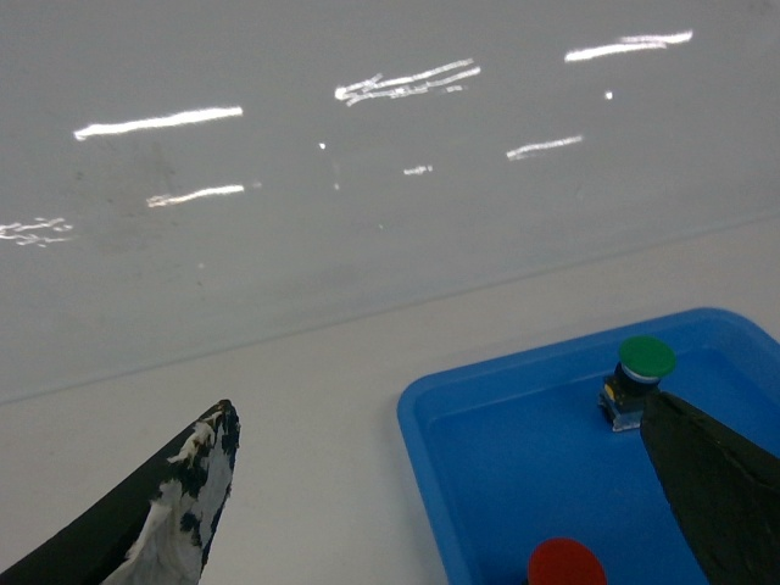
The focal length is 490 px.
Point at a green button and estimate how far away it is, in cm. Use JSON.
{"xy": [646, 354], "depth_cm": 35.3}
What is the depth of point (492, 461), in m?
0.380
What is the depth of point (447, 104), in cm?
48.7
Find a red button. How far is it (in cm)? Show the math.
Location: (562, 561)
Endpoints: (529, 561), (599, 561)
Size in the image = 599 − 529 = 70 px
Actual size ≈ 3.6 cm
Depth = focal length × actual size ÷ size in the image = 490 × 3.6 ÷ 70 = 25.2 cm
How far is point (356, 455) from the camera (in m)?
0.396
